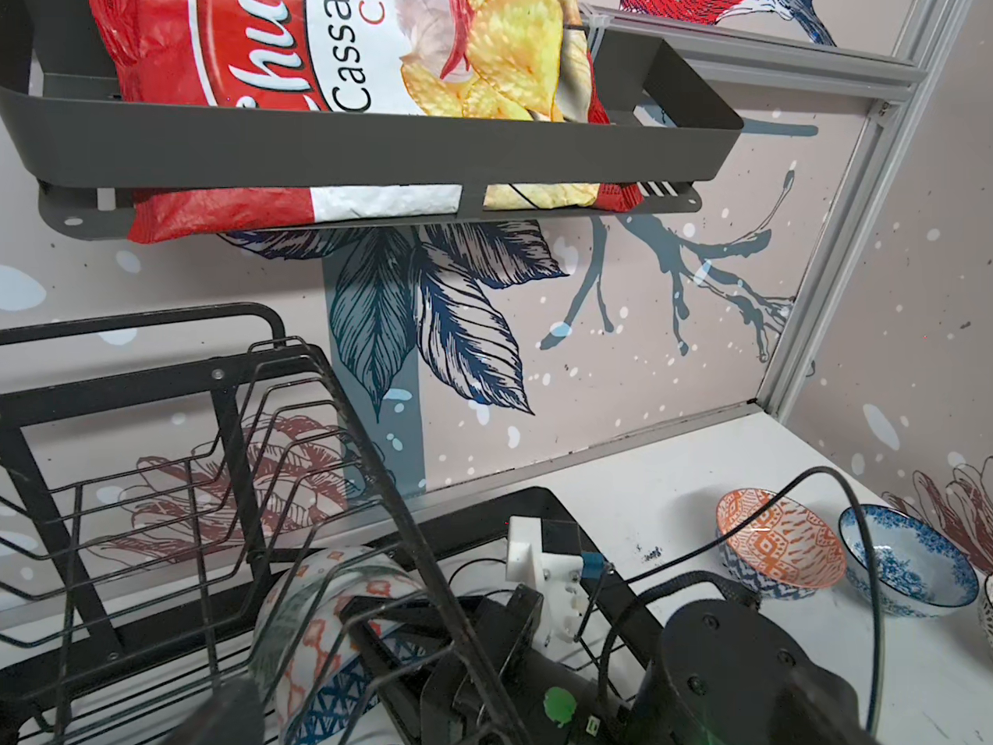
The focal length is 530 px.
### Would you be wrong to say the dish rack seen at (122, 642) is in neither the centre nor the right of the picture?
No.

### If one sentence says the dish rack seen at (122, 642) is not left of centre and another says the dish rack seen at (122, 642) is not right of centre, which sentence is wrong, the second or the first?
The first.

